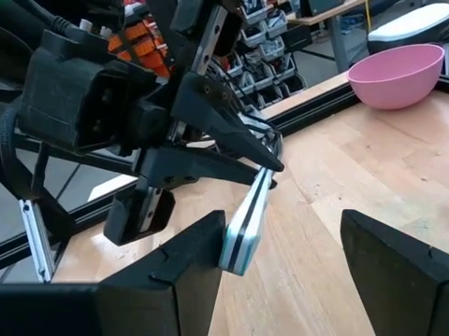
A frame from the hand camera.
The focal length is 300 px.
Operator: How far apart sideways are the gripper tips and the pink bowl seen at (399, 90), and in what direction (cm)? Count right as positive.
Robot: +21.8
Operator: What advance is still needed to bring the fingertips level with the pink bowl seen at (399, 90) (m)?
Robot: 0.389
